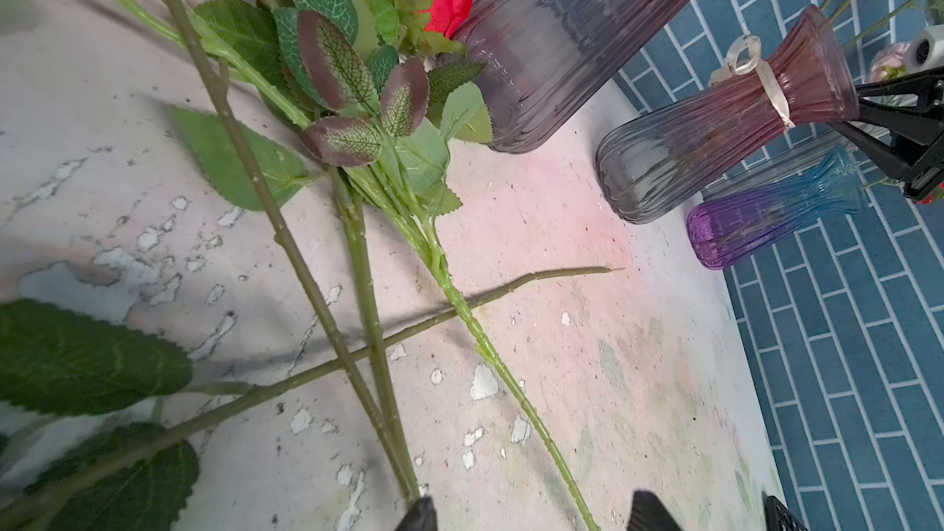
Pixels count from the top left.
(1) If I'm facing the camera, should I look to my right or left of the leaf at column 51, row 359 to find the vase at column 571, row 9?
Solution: Left.
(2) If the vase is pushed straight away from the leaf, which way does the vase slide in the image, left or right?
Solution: Right.
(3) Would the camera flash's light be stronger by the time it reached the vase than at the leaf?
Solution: No.
